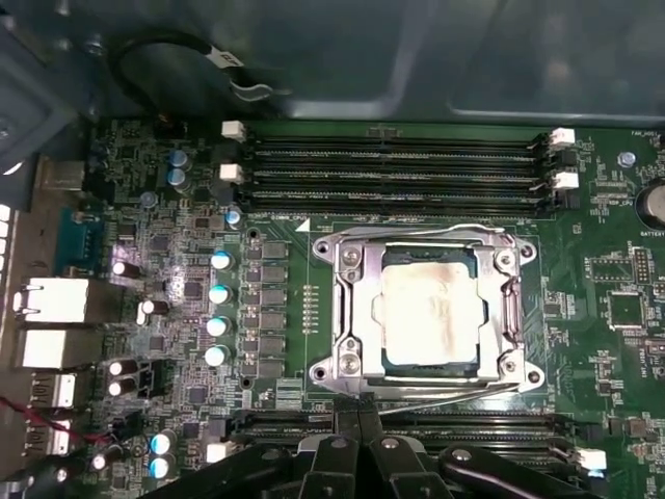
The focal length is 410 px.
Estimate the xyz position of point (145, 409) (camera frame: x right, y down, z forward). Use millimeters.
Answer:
(-80, 67, 177)

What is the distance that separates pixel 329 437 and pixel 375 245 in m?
0.090

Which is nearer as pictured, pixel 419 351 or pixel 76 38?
pixel 76 38

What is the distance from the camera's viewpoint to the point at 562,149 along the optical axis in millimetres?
185

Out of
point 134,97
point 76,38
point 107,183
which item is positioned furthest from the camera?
point 107,183

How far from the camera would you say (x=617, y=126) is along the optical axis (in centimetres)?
20.1

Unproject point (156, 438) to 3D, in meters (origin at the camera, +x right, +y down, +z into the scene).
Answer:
(-0.071, 0.075, 0.167)

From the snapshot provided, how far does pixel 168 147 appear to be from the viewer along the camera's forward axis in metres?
0.196

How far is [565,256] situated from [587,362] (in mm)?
48

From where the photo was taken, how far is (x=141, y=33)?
0.467ft

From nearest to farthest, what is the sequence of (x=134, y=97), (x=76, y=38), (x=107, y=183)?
(x=76, y=38) < (x=134, y=97) < (x=107, y=183)

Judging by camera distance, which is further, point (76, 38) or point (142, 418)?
point (142, 418)

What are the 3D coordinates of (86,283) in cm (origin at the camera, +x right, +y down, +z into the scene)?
(-9.3, 1.1, 15.7)

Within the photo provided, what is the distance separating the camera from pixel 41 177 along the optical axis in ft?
0.541

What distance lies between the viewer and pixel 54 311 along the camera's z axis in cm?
15.4

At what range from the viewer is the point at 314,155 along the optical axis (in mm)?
194

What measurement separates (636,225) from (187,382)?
8.62 inches

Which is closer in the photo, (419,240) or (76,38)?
(76,38)

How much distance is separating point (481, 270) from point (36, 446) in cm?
19.5

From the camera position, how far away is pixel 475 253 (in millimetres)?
183

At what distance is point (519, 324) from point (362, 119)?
0.119m

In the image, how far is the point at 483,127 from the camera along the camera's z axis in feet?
0.649

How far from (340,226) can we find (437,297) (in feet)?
0.177
